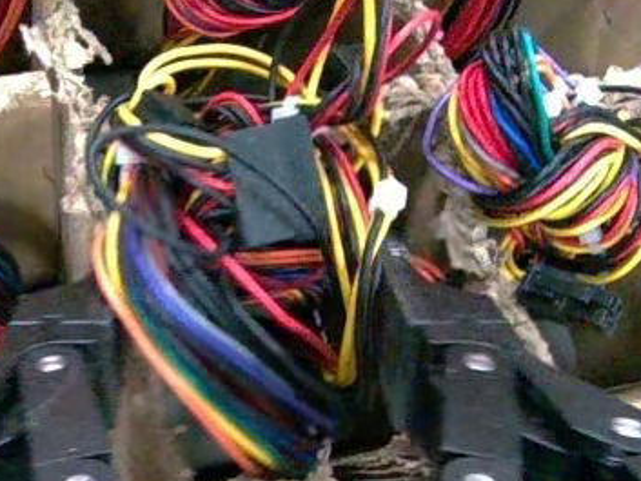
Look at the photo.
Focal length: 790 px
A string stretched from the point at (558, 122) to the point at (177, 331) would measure 0.093 m.
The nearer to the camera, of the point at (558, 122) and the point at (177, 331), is the point at (177, 331).
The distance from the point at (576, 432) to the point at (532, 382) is 0.011 m.
